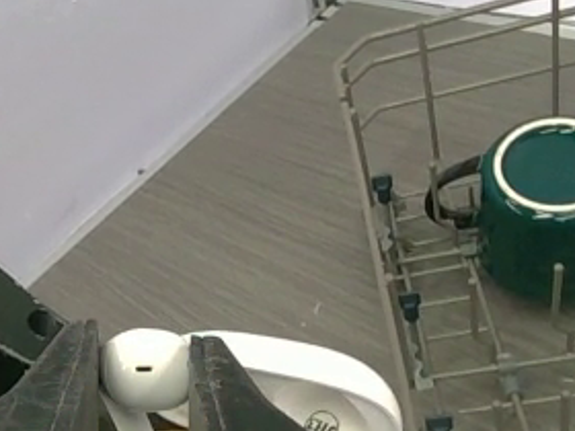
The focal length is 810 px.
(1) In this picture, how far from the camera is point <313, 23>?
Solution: approximately 909 mm
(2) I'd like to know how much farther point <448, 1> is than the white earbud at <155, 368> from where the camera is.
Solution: approximately 764 mm
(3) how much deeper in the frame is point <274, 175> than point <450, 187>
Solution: approximately 149 mm
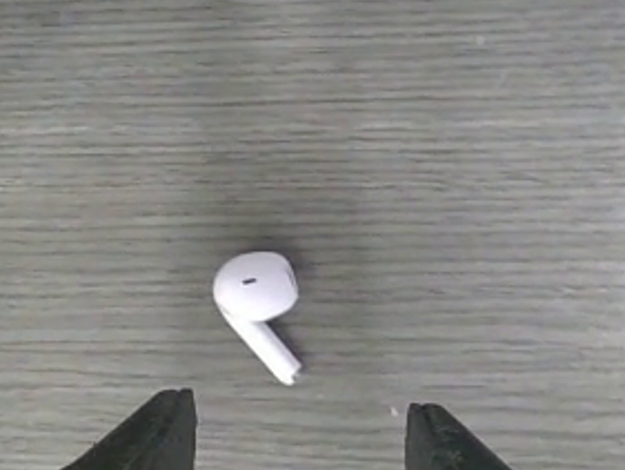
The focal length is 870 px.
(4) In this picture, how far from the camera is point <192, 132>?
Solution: approximately 192 mm
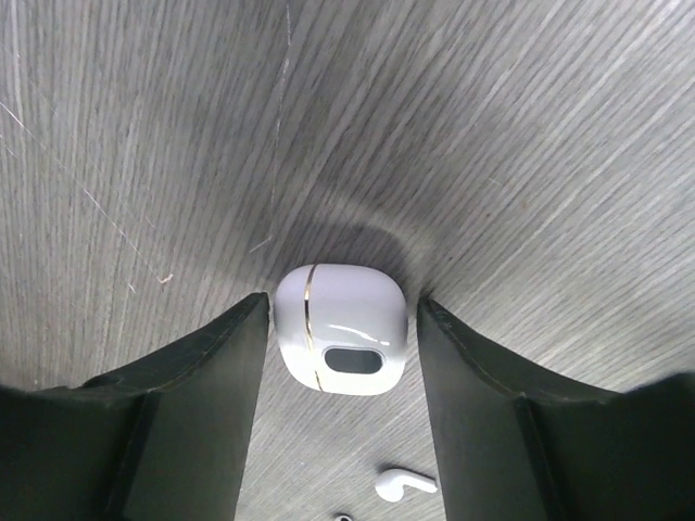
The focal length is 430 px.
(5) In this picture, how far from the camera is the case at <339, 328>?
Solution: approximately 129 mm
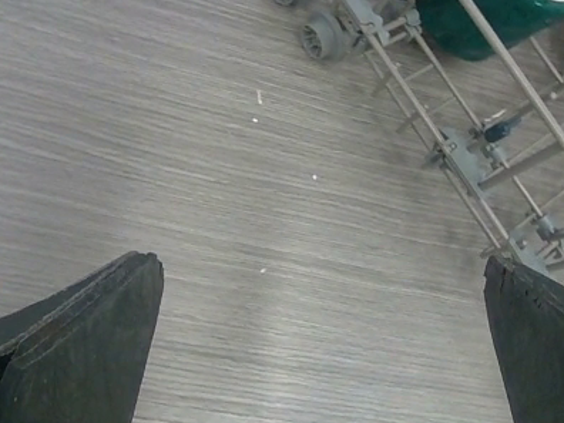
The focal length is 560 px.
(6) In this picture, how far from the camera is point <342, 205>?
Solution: approximately 379 mm
